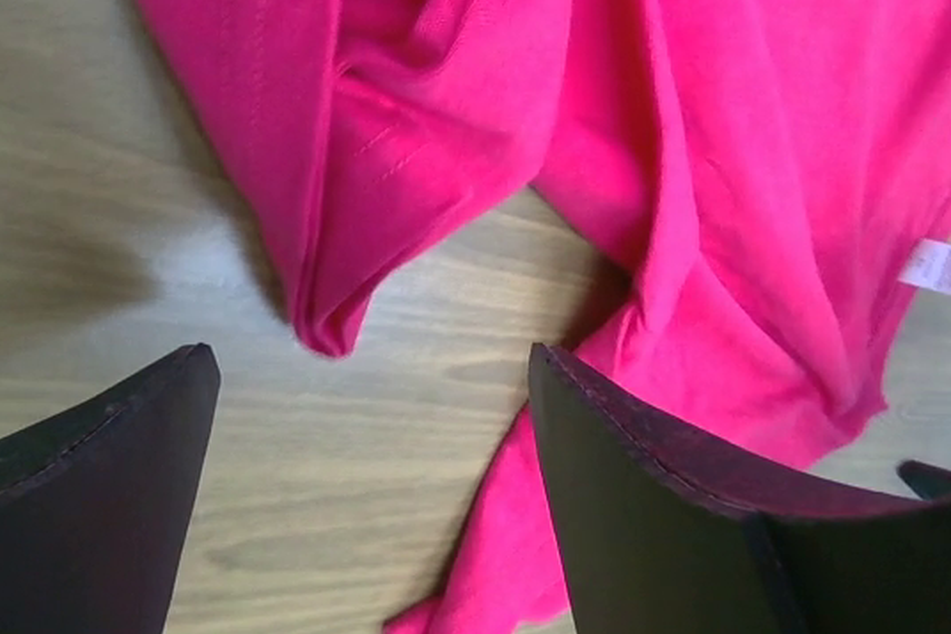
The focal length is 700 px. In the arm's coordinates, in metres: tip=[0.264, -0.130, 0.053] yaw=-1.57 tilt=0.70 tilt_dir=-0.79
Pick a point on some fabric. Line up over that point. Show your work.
Fabric: at (699, 41)
Where the gripper would land: (320, 313)
Error right in the image ≈ 0.126 m
Error up in the image ≈ 0.057 m
Image right, in the arm's axes = (cos(yaw), sin(yaw)) = (cos(-1.57), sin(-1.57)) = (0.001, -1.000)
Image up, in the arm's axes = (-sin(yaw), cos(yaw)) = (1.000, 0.001)
Move = error right × image right + error up × image up = 0.126 × (0.001, -1.000) + 0.057 × (1.000, 0.001) = (0.057, -0.126) m
New position = tip + move = (0.264, -0.130) + (0.057, -0.126) = (0.321, -0.256) m
Length of the move = √(0.057² + (-0.126)²) = 0.138 m
Lined up before moving (within 0.02 m)? 0.138 ≥ 0.02, so no
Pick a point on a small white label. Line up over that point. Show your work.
Small white label: at (932, 269)
Where the gripper would land: (320, 313)
Error right in the image ≈ 0.380 m
Error up in the image ≈ -0.077 m (measured parallel to the ground, though from here the point appears above the landing spot)
Image right, in the arm's axes = (cos(yaw), sin(yaw)) = (cos(-1.57), sin(-1.57)) = (0.001, -1.000)
Image up, in the arm's axes = (-sin(yaw), cos(yaw)) = (1.000, 0.001)
Move = error right × image right + error up × image up = 0.380 × (0.001, -1.000) + (-0.077) × (1.000, 0.001) = (-0.077, -0.380) m
New position = tip + move = (0.264, -0.130) + (-0.077, -0.380) = (0.187, -0.510) m
Length of the move = √((-0.077)² + (-0.380)²) = 0.388 m
Lined up before moving (within 0.02 m)? 0.388 ≥ 0.02, so no
